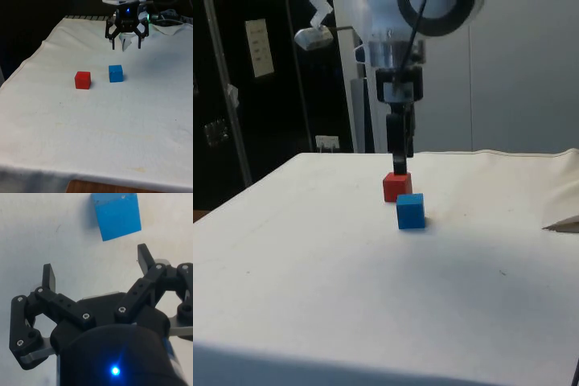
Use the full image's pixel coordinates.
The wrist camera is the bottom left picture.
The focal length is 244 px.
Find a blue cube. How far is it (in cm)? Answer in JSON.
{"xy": [116, 215], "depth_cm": 29.5}
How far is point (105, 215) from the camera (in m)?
0.296
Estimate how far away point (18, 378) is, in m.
0.622
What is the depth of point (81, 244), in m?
0.380
